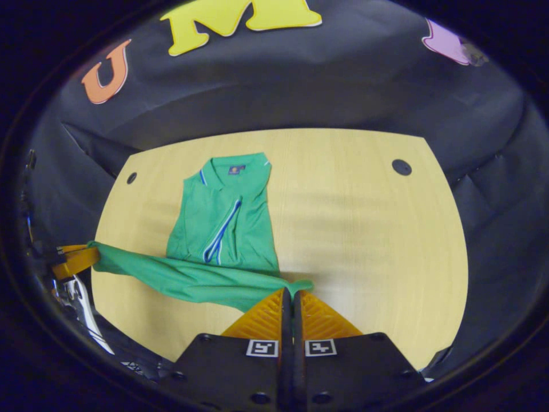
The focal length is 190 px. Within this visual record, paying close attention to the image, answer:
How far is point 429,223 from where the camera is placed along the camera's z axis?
283mm

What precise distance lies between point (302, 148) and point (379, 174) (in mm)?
203

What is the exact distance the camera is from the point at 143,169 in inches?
20.86

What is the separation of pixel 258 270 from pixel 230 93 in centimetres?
46.2

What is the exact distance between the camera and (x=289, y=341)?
6.8cm

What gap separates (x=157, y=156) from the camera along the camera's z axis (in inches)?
21.61

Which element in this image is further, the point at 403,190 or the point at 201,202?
the point at 201,202

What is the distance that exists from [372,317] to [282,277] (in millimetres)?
182

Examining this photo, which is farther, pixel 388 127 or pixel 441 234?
pixel 388 127

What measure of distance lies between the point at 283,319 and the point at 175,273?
0.757 feet

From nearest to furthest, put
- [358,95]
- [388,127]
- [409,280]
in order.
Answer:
1. [409,280]
2. [358,95]
3. [388,127]

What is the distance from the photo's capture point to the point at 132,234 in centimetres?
39.8

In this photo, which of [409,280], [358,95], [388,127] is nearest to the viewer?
[409,280]

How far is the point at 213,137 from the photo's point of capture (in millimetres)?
531

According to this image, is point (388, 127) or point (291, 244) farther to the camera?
point (388, 127)

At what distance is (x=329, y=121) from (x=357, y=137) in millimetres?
92

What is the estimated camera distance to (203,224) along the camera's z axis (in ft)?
1.235

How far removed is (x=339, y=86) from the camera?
0.320 metres

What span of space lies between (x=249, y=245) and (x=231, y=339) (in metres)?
0.268

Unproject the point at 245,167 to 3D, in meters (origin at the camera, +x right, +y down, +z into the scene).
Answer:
(-0.071, -0.107, 0.438)

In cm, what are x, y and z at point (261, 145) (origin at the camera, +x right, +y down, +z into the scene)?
(-3.7, -18.7, 47.4)

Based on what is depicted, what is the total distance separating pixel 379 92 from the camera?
1.006 feet

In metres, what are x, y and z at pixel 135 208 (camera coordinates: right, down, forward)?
(-0.430, 0.003, 0.445)
